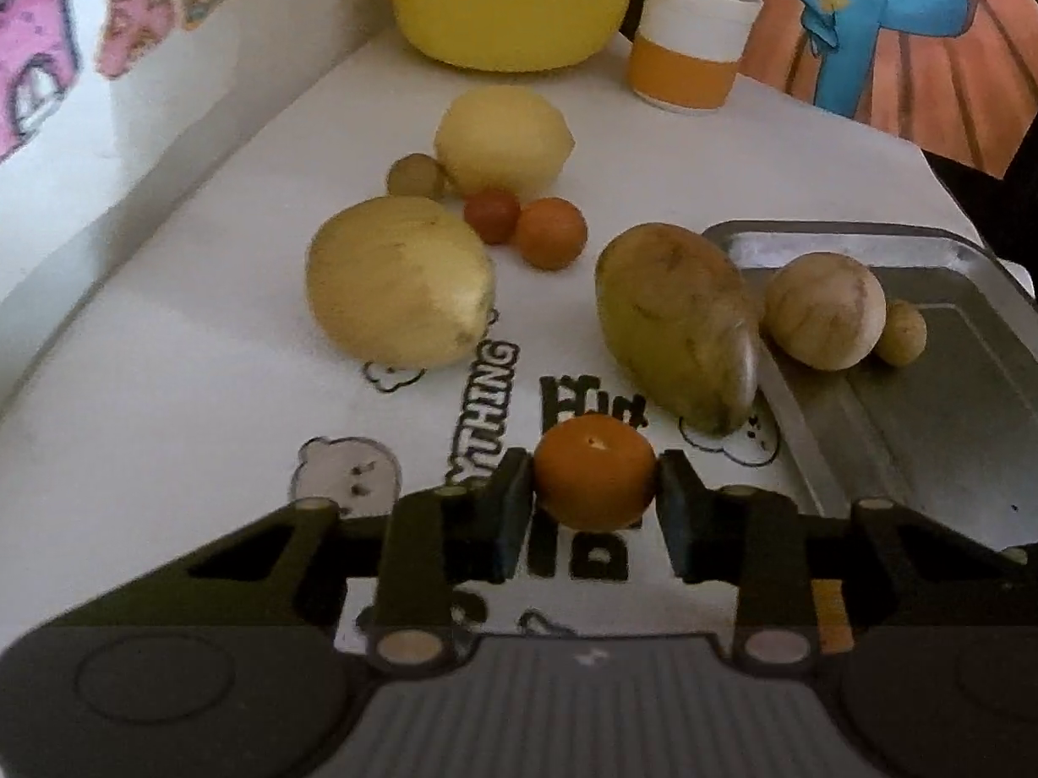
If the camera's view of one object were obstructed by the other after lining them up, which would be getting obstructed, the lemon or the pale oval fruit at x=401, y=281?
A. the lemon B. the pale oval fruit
A
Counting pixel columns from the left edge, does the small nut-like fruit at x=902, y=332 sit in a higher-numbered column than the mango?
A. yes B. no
A
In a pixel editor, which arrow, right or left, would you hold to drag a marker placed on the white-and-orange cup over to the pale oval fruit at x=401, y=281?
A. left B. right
A
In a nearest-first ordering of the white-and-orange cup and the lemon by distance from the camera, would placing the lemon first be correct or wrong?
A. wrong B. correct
B
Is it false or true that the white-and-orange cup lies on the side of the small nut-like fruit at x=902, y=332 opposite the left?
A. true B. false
B
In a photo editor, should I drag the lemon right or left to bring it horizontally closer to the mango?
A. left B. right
B
